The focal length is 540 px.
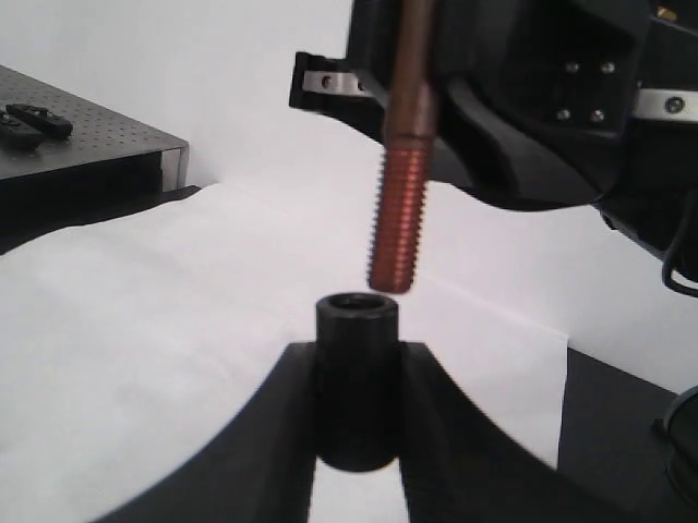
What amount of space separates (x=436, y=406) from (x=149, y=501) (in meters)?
0.04

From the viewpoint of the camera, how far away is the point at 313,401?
4.12 inches

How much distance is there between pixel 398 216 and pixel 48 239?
0.62m

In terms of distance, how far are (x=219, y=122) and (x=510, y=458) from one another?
81.8 cm

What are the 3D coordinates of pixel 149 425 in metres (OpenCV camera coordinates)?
(-0.152, 0.143, 0.414)

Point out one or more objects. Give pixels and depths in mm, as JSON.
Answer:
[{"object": "black sleeve", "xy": [359, 376], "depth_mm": 102}]

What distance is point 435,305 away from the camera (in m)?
0.70

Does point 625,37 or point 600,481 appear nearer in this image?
point 625,37

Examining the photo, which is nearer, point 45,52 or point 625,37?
point 625,37

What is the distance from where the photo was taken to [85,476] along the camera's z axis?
1.192 feet

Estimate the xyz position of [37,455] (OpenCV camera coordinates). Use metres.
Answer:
(-0.211, 0.148, 0.368)

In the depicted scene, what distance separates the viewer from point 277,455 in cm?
7.4

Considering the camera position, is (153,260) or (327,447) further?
(153,260)

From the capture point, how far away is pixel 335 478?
41.2cm

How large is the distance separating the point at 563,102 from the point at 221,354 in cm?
44.3

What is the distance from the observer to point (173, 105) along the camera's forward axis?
854mm

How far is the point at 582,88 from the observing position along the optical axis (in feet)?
0.39

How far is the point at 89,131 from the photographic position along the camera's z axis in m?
0.80
